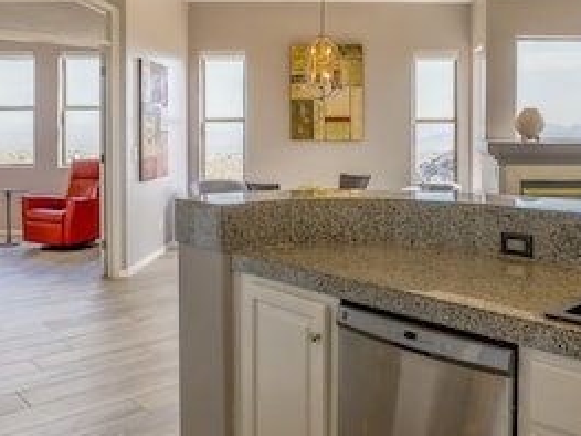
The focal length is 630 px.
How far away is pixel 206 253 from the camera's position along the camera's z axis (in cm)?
230

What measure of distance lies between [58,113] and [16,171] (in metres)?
0.90

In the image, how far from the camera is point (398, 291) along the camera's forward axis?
5.57 feet

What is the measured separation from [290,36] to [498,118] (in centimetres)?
270

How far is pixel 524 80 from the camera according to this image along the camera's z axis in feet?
21.4

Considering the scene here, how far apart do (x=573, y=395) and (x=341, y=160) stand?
640cm

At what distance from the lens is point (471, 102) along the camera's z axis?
24.1 ft

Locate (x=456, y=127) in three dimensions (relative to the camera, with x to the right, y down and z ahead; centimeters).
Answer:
(207, -114, 752)

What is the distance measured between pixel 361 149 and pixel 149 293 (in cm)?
333

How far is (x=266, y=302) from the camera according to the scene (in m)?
2.13

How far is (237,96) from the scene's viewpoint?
779cm

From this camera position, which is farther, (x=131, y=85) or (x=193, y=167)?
(x=193, y=167)

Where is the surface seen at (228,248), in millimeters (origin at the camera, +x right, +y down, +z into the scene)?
(-205, 98, 2235)

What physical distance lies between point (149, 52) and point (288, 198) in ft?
14.6

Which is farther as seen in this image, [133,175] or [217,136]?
[217,136]

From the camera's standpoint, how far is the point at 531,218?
2007 mm

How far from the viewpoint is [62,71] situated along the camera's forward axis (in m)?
8.31

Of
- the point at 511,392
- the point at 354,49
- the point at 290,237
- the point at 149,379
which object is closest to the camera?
the point at 511,392

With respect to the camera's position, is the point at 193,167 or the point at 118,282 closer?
the point at 118,282

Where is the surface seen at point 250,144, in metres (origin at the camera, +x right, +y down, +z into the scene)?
(-0.46, -0.92, 7.71)

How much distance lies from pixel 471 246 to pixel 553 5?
5.26 metres

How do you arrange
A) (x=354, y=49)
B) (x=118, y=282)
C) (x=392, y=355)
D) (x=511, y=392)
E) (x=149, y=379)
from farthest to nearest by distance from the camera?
(x=354, y=49)
(x=118, y=282)
(x=149, y=379)
(x=392, y=355)
(x=511, y=392)

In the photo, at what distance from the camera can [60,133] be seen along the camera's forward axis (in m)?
8.34
